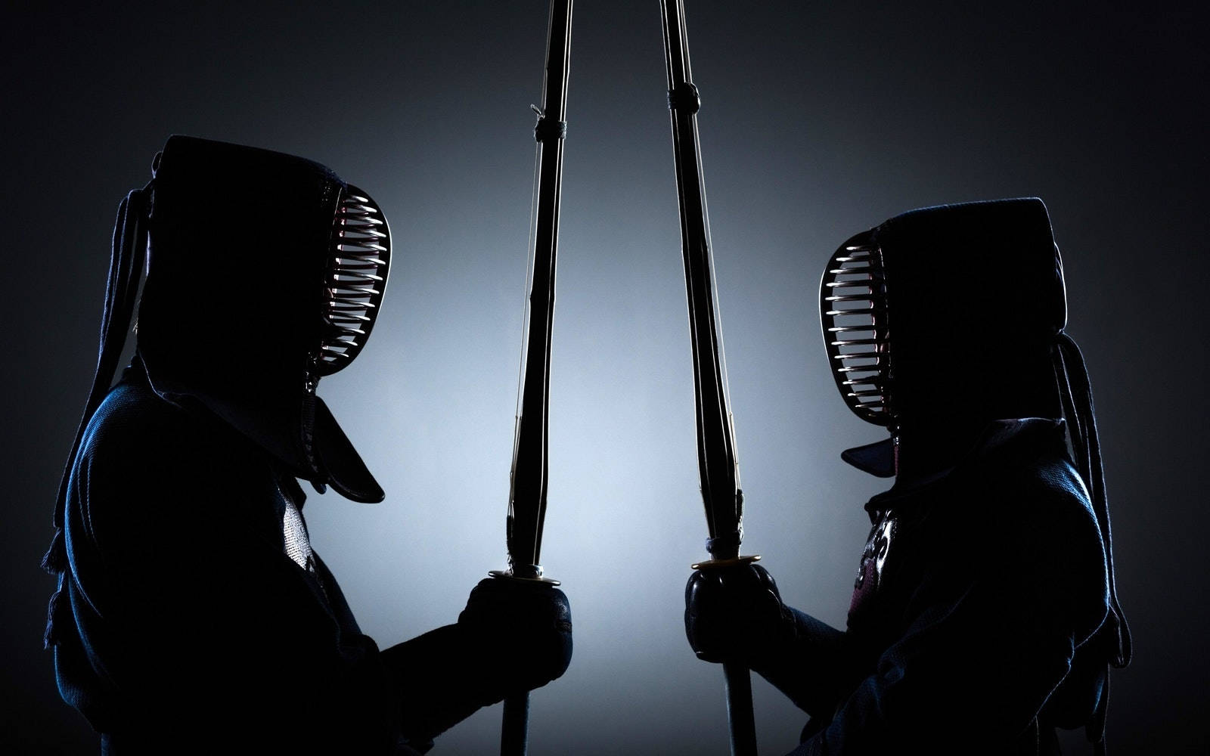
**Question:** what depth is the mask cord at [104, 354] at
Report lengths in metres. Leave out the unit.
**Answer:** 1.6

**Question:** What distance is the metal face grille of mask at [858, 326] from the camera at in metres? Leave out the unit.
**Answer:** 1.8

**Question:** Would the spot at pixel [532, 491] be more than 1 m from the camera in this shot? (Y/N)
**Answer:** Y

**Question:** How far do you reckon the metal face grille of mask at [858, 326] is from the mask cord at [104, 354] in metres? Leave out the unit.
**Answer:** 0.9

